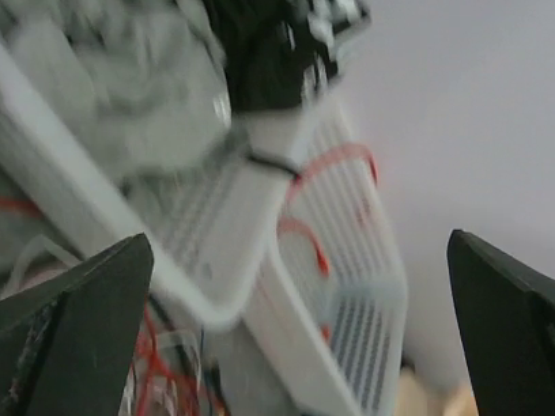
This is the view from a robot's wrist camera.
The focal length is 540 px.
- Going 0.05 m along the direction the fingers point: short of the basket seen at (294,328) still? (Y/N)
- Y
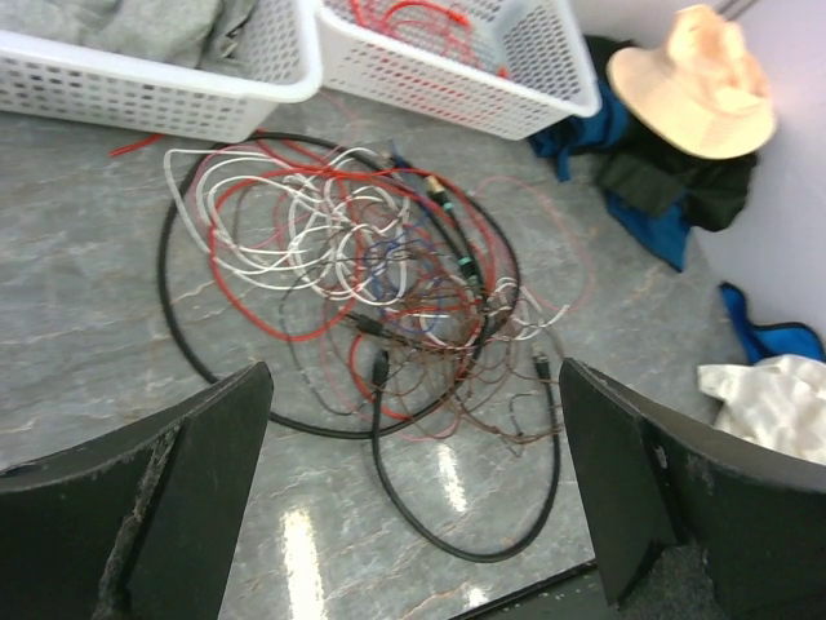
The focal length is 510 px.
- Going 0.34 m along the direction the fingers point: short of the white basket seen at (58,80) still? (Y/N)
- N
